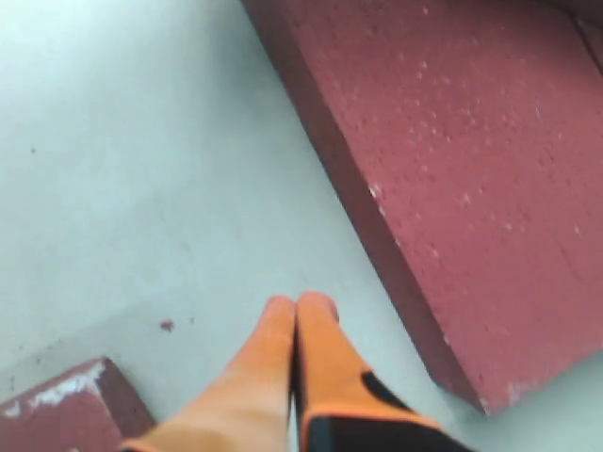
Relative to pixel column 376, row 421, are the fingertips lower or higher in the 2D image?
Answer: Higher.
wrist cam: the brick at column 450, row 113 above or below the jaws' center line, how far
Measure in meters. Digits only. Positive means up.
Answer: 0.041
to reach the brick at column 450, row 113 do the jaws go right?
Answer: Yes.
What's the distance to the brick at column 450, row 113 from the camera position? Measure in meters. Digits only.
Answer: 0.191
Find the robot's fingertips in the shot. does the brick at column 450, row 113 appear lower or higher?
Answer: Higher.
